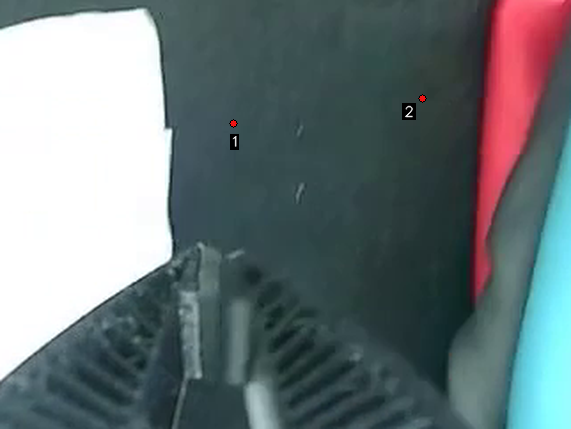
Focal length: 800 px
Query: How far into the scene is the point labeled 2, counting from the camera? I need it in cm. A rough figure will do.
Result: roughly 21 centimetres
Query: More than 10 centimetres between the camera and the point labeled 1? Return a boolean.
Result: true
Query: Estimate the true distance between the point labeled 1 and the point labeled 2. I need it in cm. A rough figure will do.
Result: roughly 5 centimetres
